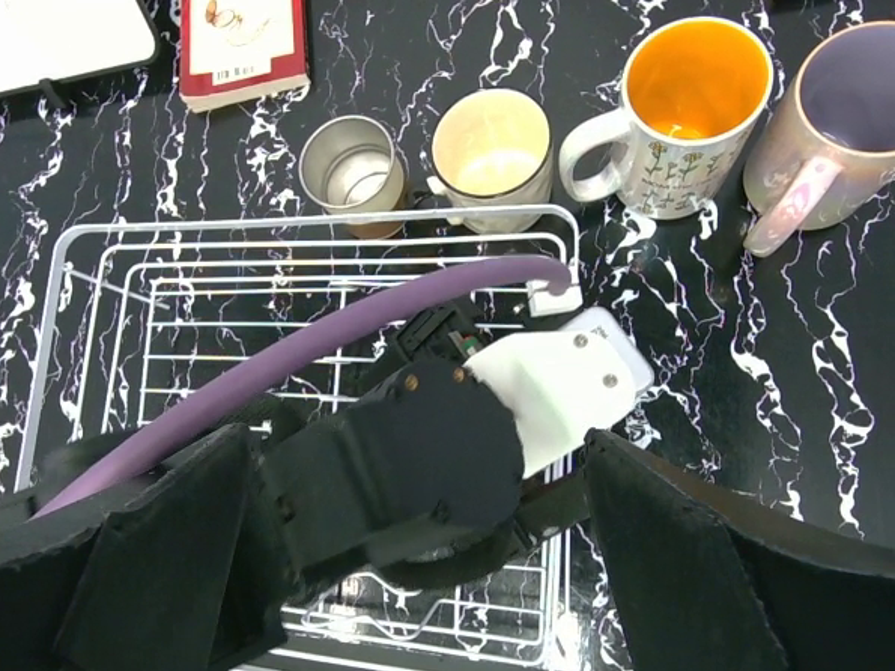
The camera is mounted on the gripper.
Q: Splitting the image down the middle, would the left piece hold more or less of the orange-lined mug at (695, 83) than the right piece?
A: Less
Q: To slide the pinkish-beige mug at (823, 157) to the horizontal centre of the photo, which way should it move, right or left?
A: Left
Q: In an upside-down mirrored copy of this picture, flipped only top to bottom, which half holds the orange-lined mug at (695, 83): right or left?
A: Right
